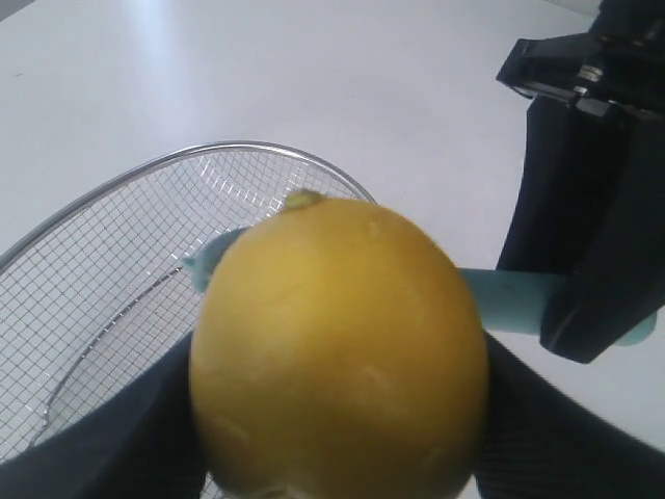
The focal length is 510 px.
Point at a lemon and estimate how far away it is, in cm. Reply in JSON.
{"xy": [340, 374], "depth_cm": 7.9}
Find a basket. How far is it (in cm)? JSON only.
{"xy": [98, 293], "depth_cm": 33.0}
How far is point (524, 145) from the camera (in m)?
0.460
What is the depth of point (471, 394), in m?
0.087
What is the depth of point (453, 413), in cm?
8.3
